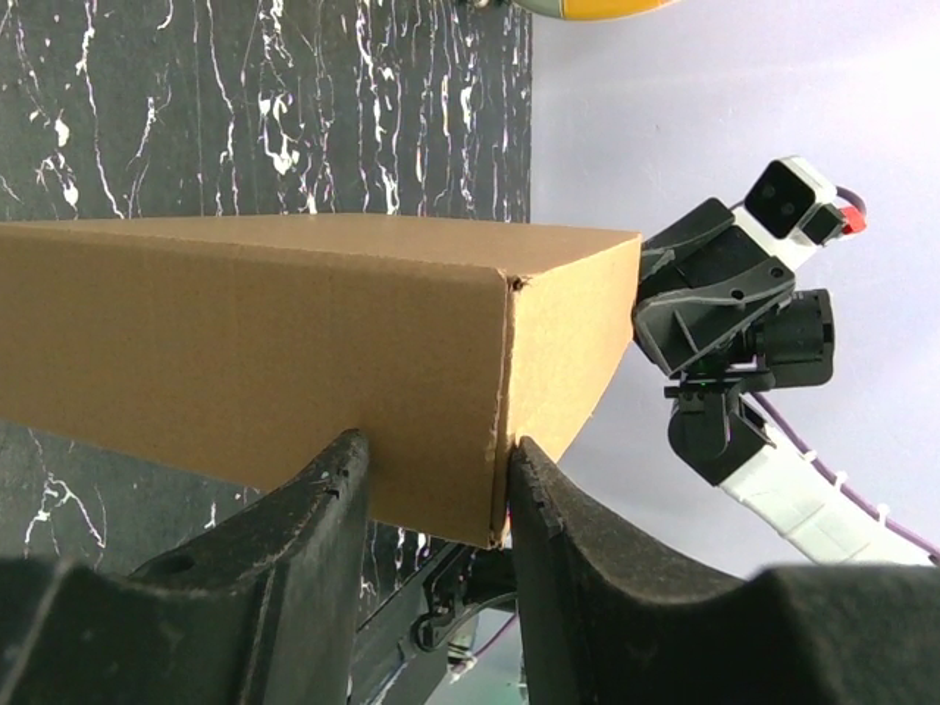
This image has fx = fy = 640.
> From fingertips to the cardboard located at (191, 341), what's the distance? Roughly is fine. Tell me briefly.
approx 7 cm
